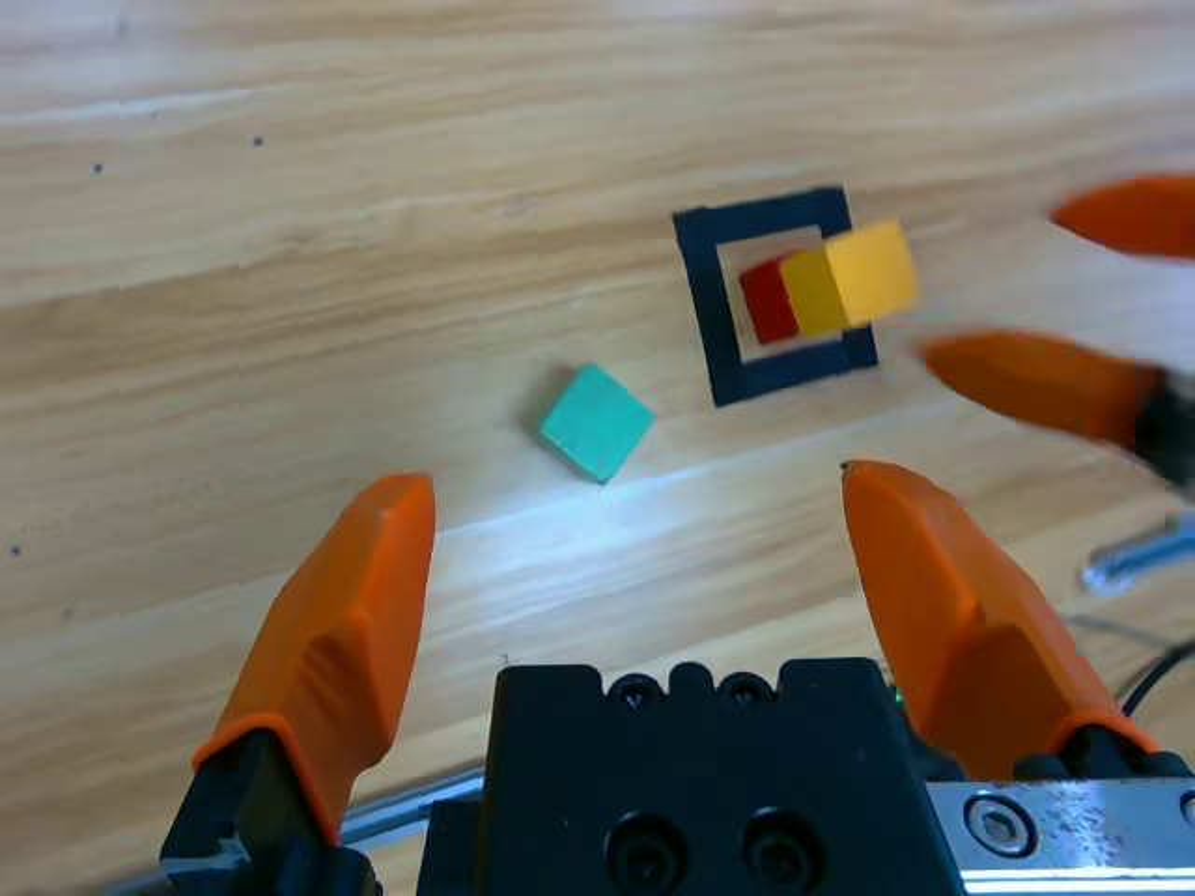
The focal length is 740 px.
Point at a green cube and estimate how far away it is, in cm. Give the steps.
Location: (594, 424)
Endpoints: (560, 396), (630, 452)
Size in pixels = √((630 − 560)² + (452 − 396)²) = 90 px
Actual size ≈ 4.0 cm
Distance = focal length × actual size ÷ size in pixels = 740 × 4.0 ÷ 90 = 32.9 cm
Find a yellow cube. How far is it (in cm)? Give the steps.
Location: (856, 279)
Endpoints: (791, 301), (911, 258)
Size in pixels = √((911 − 791)² + (301 − 258)²) = 127 px
Actual size ≈ 5.4 cm
Distance = focal length × actual size ÷ size in pixels = 740 × 5.4 ÷ 127 = 31.5 cm
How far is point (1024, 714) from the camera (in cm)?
9.0
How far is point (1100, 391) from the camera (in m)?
0.191
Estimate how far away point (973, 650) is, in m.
0.097
